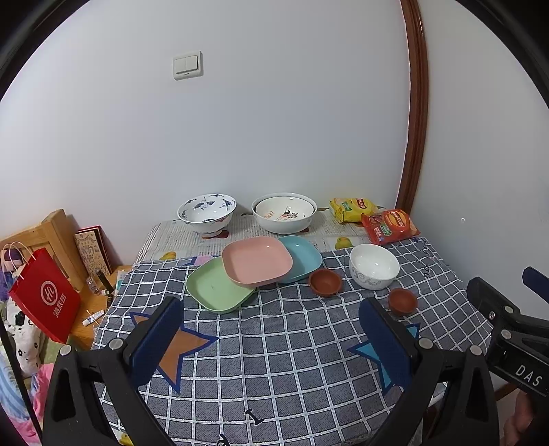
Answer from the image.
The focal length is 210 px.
The small brown bowl at x=325, y=282 is approximately 0.068 metres in width.
